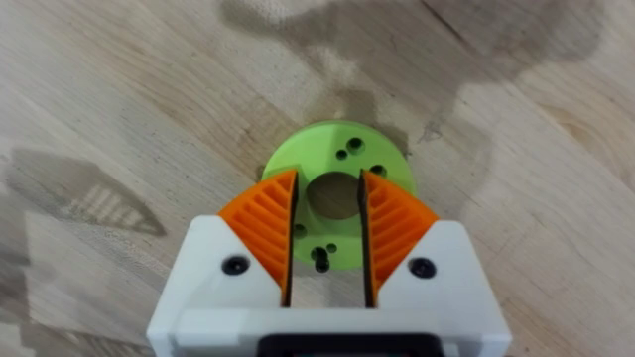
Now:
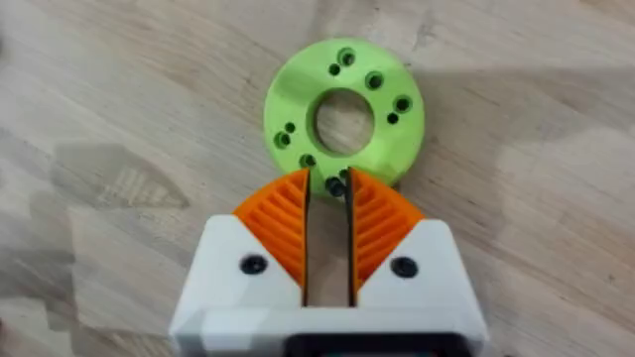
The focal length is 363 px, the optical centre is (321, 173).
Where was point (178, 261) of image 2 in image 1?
[147, 281]
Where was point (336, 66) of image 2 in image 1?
[344, 152]
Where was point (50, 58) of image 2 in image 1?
[10, 50]
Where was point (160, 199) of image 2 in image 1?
[134, 223]
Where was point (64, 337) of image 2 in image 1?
[13, 330]
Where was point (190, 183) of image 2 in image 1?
[168, 215]
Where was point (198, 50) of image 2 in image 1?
[197, 86]
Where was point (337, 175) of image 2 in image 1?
[323, 249]
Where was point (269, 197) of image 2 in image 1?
moved
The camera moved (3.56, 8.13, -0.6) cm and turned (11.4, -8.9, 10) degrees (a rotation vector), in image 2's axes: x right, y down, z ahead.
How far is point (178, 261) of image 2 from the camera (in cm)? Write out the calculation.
Same point in image 1: (147, 281)
Lens distortion: small
Without the rotation = (147, 281) rotated by (-11.4, 8.9, -10) degrees = (228, 382)
Parallax in y = 382 - 261 = 121 px
Pixels from centre = 382 - 173 = 209 px
Depth = (focal length * move down - pixels from centre * move ahead) / parallax = (363 * 8.13 - 209 * (-0.6)) / 121 = (2951.19 - (-125.4)) / 121 = 3076.59 / 121 = 25.4 cm
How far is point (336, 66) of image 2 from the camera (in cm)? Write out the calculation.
Same point in image 1: (344, 152)
Lens distortion: small
Without the rotation = (344, 152) rotated by (-11.4, 8.9, -10) degrees = (404, 216)
Parallax in y = 216 - 66 = 150 px
Pixels from centre = 216 - 173 = 43 px
Depth = (focal length * move down - pixels from centre * move ahead) / parallax = (363 * 8.13 - 43 * (-0.6)) / 150 = (2951.19 - (-25.8)) / 150 = 2976.99 / 150 = 19.8 cm
